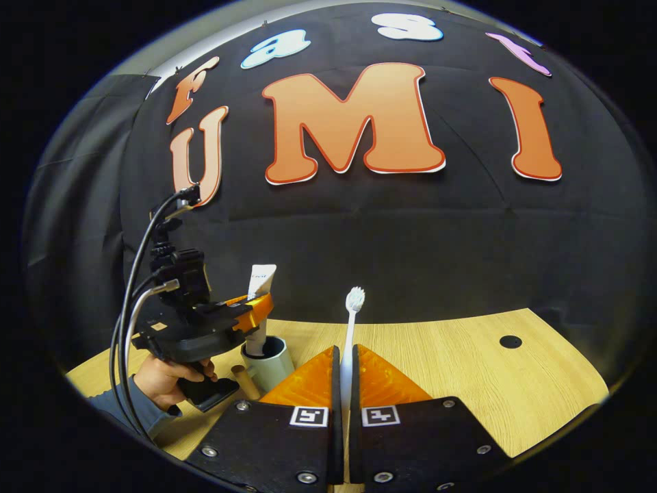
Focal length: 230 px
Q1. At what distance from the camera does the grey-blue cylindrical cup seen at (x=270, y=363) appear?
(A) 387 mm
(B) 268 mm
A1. (B) 268 mm

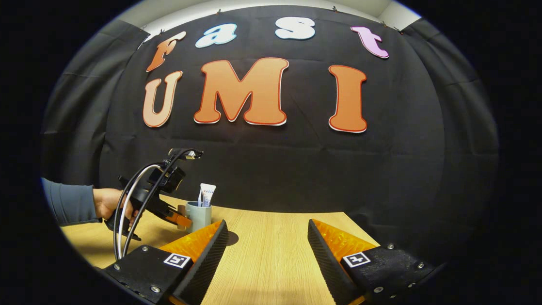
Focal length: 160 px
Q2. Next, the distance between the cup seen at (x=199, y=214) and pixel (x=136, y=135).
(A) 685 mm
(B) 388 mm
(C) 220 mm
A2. (A) 685 mm

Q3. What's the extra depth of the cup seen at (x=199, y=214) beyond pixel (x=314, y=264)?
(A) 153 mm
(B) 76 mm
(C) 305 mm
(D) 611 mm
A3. (B) 76 mm

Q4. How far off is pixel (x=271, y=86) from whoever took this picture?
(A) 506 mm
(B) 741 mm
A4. (A) 506 mm

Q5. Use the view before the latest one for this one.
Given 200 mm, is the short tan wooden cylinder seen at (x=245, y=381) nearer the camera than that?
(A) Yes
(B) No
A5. (B) No

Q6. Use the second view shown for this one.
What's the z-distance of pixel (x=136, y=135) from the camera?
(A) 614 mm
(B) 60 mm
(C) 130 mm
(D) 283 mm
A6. (A) 614 mm

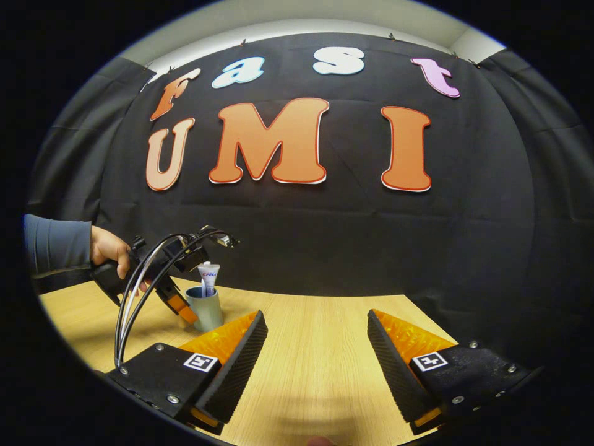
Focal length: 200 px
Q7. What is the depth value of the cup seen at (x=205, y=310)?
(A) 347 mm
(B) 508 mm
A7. (A) 347 mm

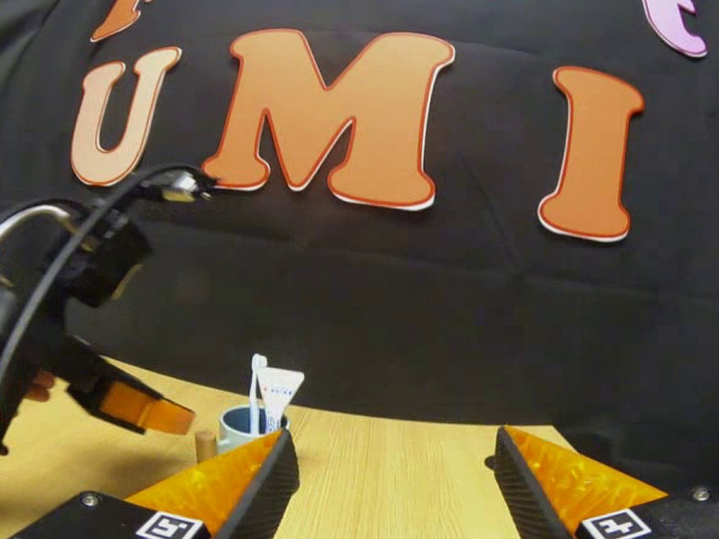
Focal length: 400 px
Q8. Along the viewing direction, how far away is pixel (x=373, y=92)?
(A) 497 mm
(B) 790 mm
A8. (A) 497 mm

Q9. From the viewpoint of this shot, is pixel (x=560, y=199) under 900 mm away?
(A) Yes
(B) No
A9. (A) Yes

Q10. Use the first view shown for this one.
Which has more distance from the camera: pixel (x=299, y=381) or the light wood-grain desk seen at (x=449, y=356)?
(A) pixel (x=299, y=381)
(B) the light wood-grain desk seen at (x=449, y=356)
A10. (B) the light wood-grain desk seen at (x=449, y=356)

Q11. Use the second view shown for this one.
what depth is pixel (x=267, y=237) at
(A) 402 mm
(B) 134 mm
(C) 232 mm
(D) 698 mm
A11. (A) 402 mm

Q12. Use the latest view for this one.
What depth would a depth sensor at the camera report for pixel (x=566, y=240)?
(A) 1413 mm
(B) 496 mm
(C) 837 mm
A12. (B) 496 mm

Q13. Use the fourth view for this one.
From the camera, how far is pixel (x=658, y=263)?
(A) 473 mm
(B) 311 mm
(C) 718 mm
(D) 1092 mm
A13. (A) 473 mm

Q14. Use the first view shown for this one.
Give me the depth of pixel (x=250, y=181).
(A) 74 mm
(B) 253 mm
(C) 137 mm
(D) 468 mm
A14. (D) 468 mm

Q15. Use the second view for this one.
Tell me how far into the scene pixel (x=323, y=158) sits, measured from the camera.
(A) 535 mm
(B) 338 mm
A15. (A) 535 mm

